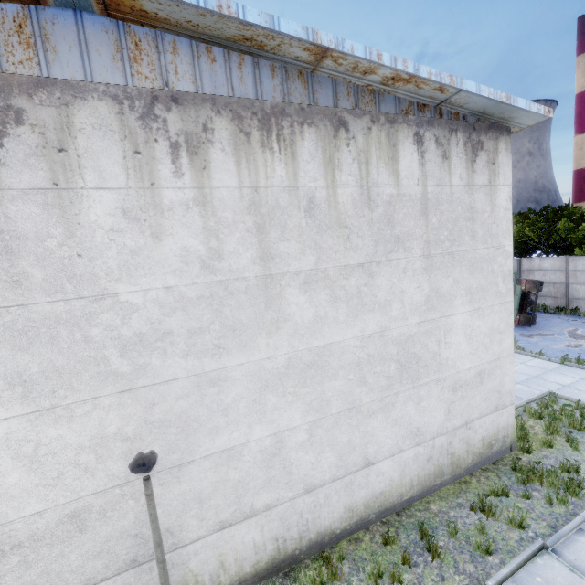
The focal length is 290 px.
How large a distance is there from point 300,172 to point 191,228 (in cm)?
200

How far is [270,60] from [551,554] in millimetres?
9478

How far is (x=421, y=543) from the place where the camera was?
5496 mm

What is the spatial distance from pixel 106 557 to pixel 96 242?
4426 millimetres

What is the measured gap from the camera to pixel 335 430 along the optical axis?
5473 mm

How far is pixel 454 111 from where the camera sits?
19.7ft

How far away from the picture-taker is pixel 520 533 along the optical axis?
5492mm

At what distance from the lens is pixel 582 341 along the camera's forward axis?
14414 mm

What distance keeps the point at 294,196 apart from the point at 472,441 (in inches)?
275

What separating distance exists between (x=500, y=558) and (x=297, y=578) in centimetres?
357

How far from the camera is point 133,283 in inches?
159

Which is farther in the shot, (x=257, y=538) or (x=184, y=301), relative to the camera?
(x=257, y=538)

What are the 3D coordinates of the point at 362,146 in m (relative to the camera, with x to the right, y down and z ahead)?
(1.26, -2.62, 5.25)

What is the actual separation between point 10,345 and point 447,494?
8407 millimetres

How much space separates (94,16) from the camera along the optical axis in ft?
12.0

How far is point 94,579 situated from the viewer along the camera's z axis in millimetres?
4121

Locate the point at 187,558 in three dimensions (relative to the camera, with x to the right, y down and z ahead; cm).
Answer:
(-165, 419, 460)

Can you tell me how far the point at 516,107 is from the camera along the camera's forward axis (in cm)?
587

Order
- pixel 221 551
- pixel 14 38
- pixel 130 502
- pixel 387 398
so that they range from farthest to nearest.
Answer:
pixel 387 398 → pixel 221 551 → pixel 130 502 → pixel 14 38

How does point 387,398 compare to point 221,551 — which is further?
point 387,398

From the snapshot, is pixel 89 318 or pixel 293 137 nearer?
pixel 89 318

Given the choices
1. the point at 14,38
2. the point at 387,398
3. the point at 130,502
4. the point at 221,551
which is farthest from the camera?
the point at 387,398

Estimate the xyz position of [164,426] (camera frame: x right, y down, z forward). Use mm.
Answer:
(-1899, 1980, 4324)
